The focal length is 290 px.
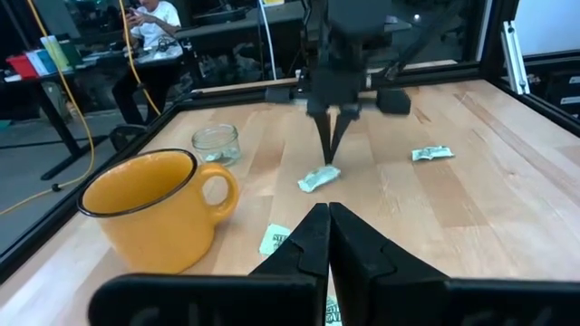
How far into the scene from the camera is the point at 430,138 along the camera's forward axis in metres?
0.466

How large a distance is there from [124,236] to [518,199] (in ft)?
1.341

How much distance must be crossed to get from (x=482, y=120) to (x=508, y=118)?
0.041 metres

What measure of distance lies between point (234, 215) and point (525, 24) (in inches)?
31.91

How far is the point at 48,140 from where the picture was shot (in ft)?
10.760

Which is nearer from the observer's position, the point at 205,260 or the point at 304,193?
the point at 205,260

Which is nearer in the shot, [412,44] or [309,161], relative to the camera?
[309,161]

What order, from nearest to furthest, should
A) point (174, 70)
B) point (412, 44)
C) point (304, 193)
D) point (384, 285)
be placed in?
1. point (384, 285)
2. point (304, 193)
3. point (412, 44)
4. point (174, 70)

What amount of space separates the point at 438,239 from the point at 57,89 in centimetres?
397.3

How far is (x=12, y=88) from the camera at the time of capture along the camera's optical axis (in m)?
2.164

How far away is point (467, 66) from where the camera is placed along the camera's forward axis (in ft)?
2.234

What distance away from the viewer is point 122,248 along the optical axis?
0.894ft

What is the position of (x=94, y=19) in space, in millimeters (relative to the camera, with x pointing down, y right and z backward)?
(-1532, -2056, -3013)

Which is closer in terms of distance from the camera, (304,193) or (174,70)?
(304,193)

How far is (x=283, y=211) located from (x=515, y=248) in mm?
240

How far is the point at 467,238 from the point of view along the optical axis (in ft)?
0.950

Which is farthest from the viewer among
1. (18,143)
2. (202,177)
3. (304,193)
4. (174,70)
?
(18,143)

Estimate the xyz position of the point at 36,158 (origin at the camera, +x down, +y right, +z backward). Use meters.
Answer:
(-0.089, -2.584, -2.928)

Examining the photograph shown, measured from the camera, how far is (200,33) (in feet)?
3.402

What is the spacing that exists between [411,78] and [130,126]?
63.1cm

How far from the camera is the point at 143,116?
2.813 m

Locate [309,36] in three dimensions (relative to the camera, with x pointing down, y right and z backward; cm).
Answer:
(-27.1, 3.5, -60.8)

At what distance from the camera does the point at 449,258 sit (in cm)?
27.3
